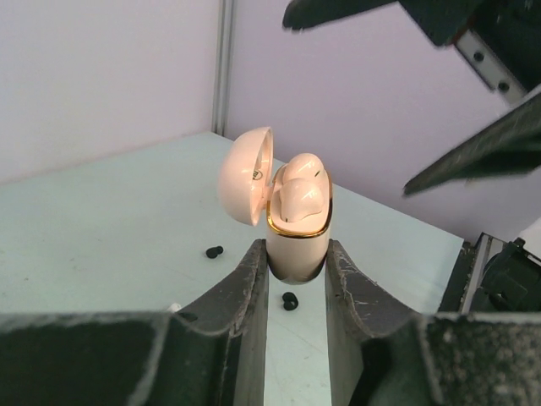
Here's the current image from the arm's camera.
the point at (222, 324) depth estimate (centimeters)	7.1
lens-to-point at (472, 36) distance (centimeters)	17.1
measured depth of the case near (299, 247) (centimeters)	11.6
distance camera to the point at (540, 284) (centimeters)	38.0
closer to camera (the point at (375, 377) vs the point at (77, 189))	point at (375, 377)
the point at (340, 24) depth (centimeters)	75.4
the point at (472, 36) ↔ the point at (340, 24) distance (centimeters)	65.5
